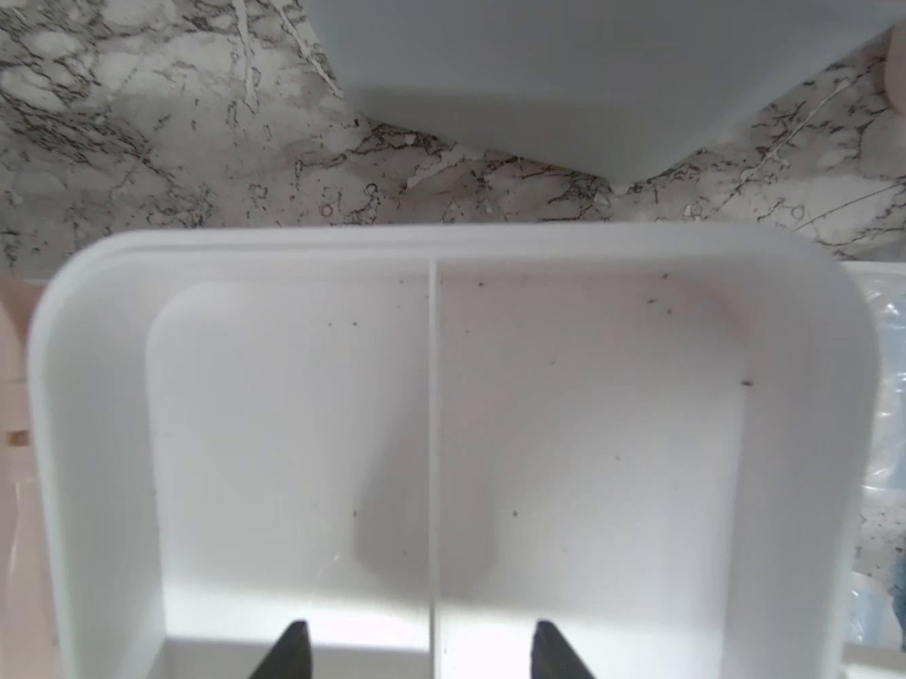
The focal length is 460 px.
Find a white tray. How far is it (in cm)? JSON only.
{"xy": [424, 436], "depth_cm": 11.5}
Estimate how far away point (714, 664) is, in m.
0.12
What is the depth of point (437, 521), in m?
0.12
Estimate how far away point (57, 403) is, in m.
0.09
